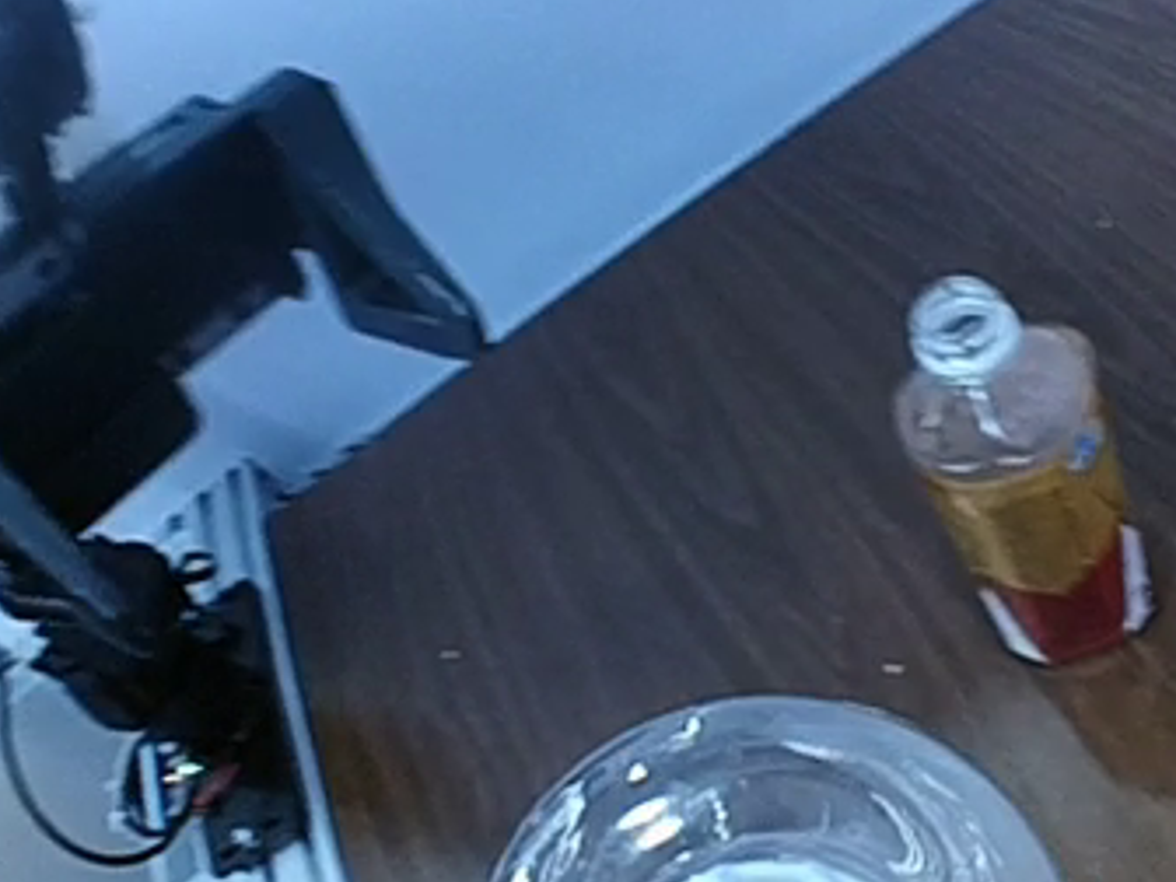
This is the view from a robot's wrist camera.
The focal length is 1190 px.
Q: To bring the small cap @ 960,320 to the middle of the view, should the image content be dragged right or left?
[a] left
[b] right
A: a
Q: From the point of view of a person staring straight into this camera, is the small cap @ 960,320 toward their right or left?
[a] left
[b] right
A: a
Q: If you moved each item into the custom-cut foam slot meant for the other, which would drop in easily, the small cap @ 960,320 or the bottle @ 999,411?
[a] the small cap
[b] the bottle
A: a
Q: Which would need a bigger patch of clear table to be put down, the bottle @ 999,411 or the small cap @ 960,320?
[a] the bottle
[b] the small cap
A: a
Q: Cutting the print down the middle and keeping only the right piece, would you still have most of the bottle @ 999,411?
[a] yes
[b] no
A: a
